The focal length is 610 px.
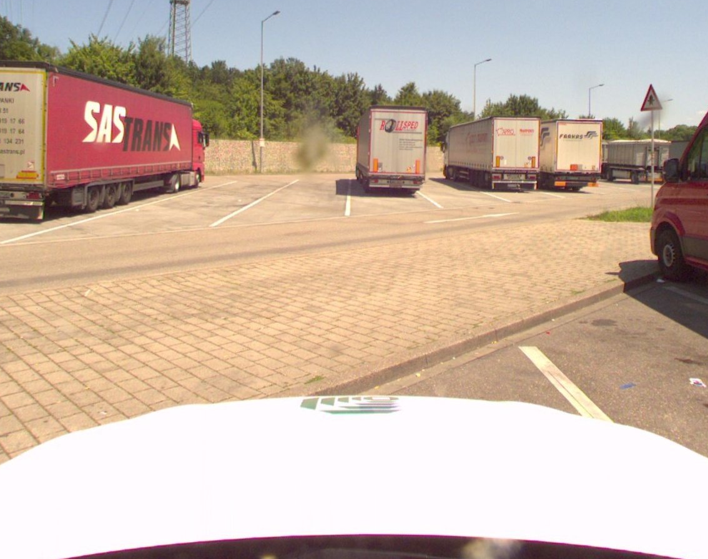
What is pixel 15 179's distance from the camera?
14.7m

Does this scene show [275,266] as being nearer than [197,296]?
No

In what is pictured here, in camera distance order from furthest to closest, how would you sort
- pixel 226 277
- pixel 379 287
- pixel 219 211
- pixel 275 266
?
pixel 219 211
pixel 275 266
pixel 226 277
pixel 379 287

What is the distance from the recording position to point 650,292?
755 cm

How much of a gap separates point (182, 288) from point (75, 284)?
4.03 ft

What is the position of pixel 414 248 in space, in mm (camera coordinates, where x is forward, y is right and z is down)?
(10198, 993, -535)

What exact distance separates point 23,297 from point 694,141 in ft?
26.0

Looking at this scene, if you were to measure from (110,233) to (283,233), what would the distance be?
4076 mm

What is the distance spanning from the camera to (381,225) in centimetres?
1553

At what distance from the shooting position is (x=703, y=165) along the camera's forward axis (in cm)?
772

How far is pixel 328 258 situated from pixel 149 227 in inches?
306

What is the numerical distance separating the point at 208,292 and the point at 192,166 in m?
22.5

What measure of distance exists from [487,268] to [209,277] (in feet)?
12.3

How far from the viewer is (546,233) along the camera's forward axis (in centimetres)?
1251

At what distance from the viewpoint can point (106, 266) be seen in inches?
358

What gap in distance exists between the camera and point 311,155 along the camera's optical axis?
5166cm

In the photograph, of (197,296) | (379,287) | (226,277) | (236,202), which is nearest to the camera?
(197,296)

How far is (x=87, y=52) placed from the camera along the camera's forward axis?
41.1m

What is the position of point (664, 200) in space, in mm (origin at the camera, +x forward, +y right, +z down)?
(8317, 4227, -1081)

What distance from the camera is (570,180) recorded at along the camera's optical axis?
34318 mm

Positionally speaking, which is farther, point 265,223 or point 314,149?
point 314,149

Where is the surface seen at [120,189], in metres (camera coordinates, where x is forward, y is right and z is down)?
(19.74, -7.80, -2.93)

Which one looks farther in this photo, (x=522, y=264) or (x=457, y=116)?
(x=457, y=116)
